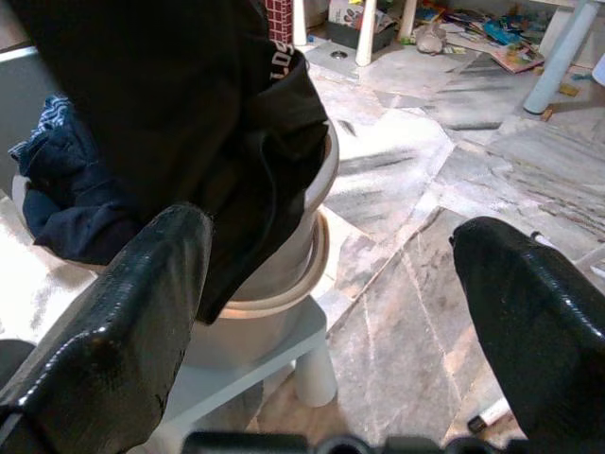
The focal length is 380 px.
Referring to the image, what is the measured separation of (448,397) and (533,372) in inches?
29.85

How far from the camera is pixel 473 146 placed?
1.239m

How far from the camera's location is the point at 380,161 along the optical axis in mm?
1192

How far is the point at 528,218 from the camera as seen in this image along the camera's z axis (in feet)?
3.380

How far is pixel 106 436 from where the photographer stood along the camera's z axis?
0.060 meters

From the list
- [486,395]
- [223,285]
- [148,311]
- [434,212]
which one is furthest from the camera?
[434,212]

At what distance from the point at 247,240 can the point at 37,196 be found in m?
0.183

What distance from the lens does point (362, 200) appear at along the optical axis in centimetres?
107.8

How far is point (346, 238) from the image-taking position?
0.987 metres

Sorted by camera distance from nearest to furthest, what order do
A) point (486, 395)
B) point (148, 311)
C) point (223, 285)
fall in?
point (148, 311) → point (223, 285) → point (486, 395)

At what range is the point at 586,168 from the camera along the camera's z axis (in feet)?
3.798

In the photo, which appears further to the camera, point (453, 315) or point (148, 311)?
point (453, 315)

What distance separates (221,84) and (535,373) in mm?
243

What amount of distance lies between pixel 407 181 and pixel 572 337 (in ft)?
3.655

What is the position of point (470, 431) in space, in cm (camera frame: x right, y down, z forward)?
(30.2, 36.6, 68.6)

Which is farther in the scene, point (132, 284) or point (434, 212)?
point (434, 212)

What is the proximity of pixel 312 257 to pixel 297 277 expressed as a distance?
1.50 inches

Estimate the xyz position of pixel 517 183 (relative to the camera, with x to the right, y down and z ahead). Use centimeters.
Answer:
(63.3, -12.6, 112.1)

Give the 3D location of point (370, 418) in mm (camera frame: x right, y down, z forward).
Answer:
(126, 351, 703)

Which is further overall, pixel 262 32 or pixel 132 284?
pixel 262 32

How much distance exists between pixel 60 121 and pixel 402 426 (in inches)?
27.50

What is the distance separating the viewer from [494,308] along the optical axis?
3.30 inches

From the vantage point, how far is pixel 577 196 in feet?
3.551
